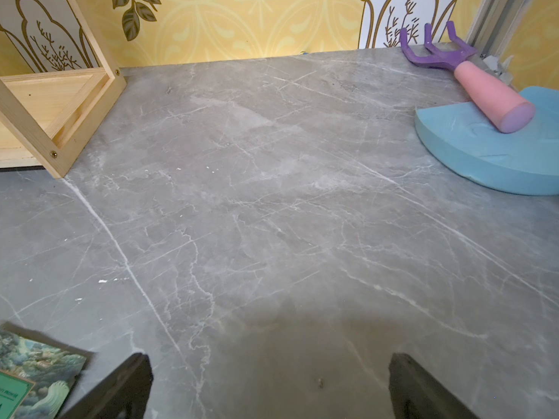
What's the along-axis gap between the gripper tips and the blue scoop at <542, 150>? Reply in plain English. Answer: 14.6 cm from the fingertips.
I need the approach-axis distance from the fingertips to the purple-and-pink rake at <484, 87>. Reply in plain English. Answer: Looks like 22.4 cm.
Do I correct left or right to get aligned with the purple-and-pink rake at <484, 87>? Reply in plain English. Answer: I'd say right.
Up-down offset from the TCP line to the purple-and-pink rake at <484, 87>, per the wrist camera? Reply in plain English. Answer: 8.6 cm up relative to the gripper axis.
Which way is the blue scoop at <542, 150>, left or right of the gripper jaws? Reply in plain English. Answer: Right.
